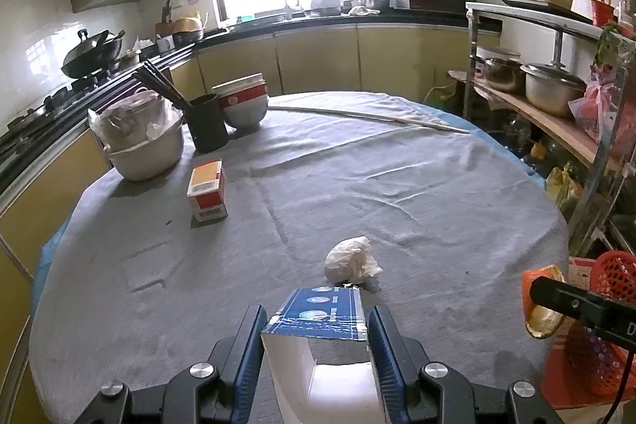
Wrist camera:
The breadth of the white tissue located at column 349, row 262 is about 50mm.
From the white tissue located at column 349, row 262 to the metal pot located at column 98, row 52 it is 1304mm.
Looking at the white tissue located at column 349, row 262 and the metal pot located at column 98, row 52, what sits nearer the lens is the white tissue.
